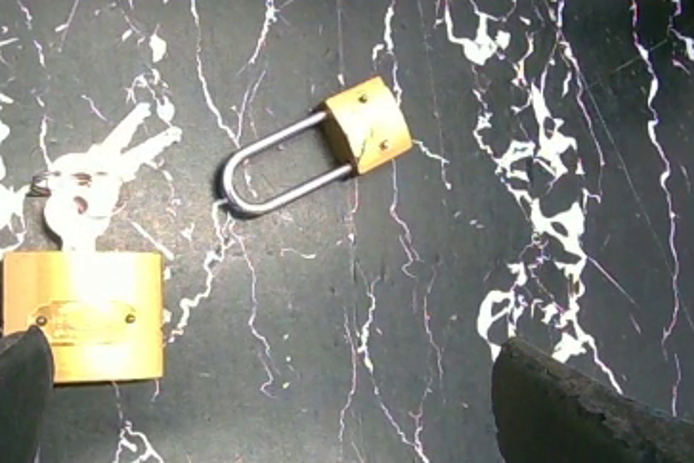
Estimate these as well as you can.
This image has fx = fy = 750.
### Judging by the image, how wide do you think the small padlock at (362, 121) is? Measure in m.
0.024 m.

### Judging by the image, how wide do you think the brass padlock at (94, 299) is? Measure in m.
0.047 m.

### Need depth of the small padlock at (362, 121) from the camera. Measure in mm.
267 mm.

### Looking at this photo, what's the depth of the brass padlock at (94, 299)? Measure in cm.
22.6 cm.

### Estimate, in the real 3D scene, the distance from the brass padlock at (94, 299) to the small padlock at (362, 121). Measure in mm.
113 mm.

